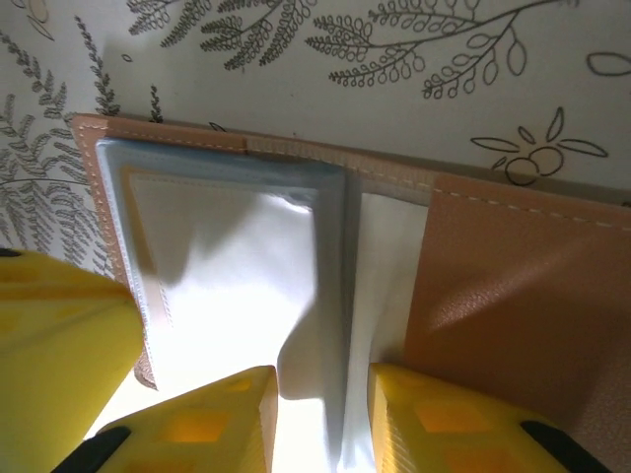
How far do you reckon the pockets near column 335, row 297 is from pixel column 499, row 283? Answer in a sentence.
Going straight from the pockets near column 335, row 297 to pixel column 499, row 283 covers 3.4 centimetres.
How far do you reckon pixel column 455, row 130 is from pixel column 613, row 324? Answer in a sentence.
Going straight from pixel column 455, row 130 to pixel column 613, row 324 covers 4.1 centimetres.
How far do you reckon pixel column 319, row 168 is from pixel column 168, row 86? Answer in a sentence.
Going straight from pixel column 319, row 168 to pixel column 168, row 86 covers 4.6 centimetres.
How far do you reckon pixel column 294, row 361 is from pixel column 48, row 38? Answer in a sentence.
Going straight from pixel column 294, row 361 to pixel column 48, row 38 covers 11.2 centimetres.
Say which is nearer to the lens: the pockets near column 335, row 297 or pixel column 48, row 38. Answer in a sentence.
In the comparison between the pockets near column 335, row 297 and pixel column 48, row 38, the closer to the camera is the pockets near column 335, row 297.
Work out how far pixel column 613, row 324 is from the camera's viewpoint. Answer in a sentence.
From where the picture was taken, pixel column 613, row 324 is about 6.2 centimetres away.
